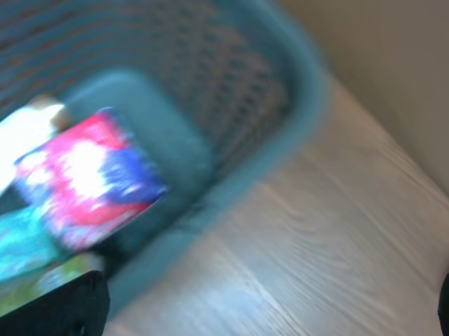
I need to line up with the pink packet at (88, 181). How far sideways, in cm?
21 centimeters left
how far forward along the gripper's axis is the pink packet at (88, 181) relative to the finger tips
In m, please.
0.25 meters
